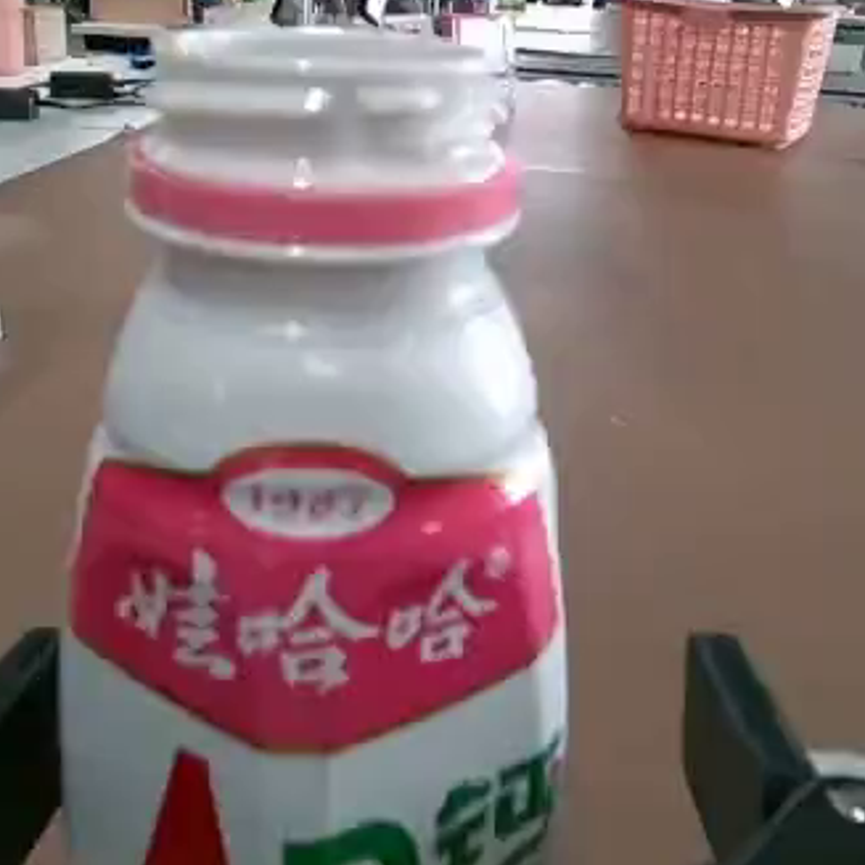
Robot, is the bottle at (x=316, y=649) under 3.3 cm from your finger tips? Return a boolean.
False
